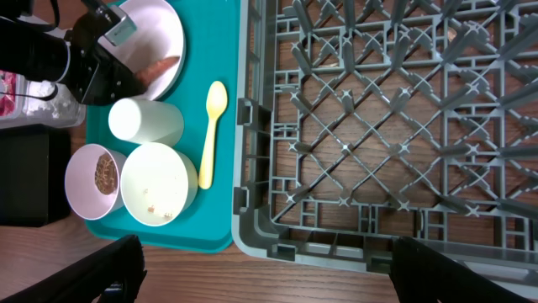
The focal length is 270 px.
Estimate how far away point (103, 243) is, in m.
0.479
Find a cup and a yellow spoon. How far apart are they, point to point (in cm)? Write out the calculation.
Cup: pixel (145, 120), depth ≈ 36.8 cm
Yellow spoon: pixel (217, 96), depth ≈ 40.3 cm
Difference across the image ≈ 10.0 cm
Depth difference = 40.3 − 36.8 = 3.5 cm
Straight-line distance = √(difference across the image² + depth difference²) = √(10.0² + 3.5²) = 10.6 cm
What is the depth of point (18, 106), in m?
0.513
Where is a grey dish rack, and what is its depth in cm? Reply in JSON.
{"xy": [325, 46], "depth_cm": 34.6}
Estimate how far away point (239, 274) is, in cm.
39.4
